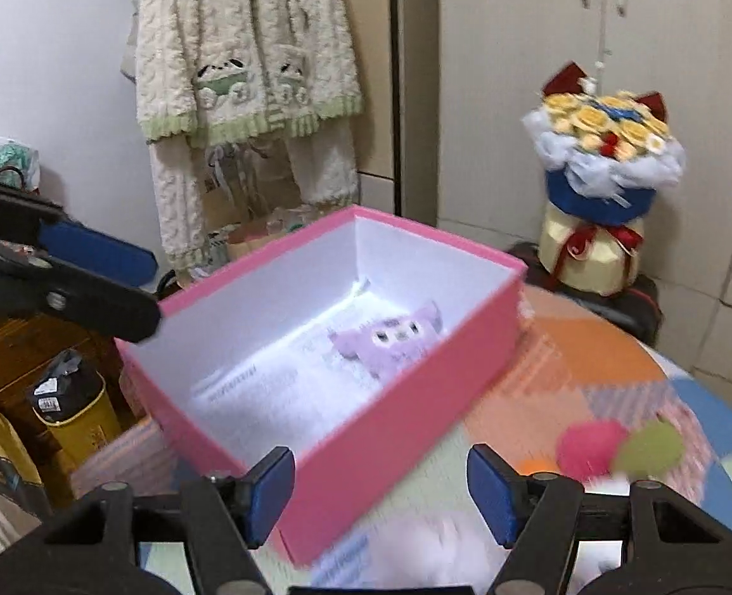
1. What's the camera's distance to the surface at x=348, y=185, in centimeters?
Close to 134.3 cm.
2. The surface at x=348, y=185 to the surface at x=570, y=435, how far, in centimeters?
roughly 112.6 cm
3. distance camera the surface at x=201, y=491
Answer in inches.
Around 3.5 in.
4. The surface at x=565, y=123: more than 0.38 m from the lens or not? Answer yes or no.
Yes
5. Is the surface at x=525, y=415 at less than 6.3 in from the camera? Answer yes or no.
No
